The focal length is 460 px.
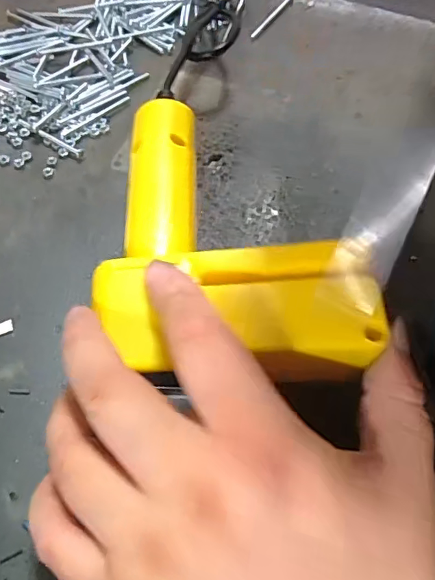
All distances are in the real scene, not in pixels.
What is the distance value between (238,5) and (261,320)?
0.316 meters

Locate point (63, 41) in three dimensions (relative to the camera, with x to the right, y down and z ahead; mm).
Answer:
(-120, -192, 331)

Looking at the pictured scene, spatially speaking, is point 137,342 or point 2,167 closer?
point 137,342

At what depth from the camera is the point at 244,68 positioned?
329 millimetres

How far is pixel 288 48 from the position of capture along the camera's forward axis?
0.348m

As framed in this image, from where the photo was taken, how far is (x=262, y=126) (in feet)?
0.972

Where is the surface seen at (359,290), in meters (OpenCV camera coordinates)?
(0.047, -0.001, 0.172)

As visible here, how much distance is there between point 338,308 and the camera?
0.557 ft

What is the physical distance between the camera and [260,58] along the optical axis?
0.338 metres

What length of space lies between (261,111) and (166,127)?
10.2cm

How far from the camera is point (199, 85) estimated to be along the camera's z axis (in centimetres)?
31.8

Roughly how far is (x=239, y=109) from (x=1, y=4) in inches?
9.78

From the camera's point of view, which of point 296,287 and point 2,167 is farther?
point 2,167

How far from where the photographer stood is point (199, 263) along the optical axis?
7.12 inches

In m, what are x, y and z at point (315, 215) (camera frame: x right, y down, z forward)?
(0.051, -0.043, 0.265)

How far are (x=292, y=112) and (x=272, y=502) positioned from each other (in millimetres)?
250

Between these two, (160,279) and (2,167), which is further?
(2,167)

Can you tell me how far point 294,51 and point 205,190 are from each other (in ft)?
0.519

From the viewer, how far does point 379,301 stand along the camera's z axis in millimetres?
170

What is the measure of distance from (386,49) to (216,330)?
29.9 cm

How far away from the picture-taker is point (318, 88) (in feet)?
1.077
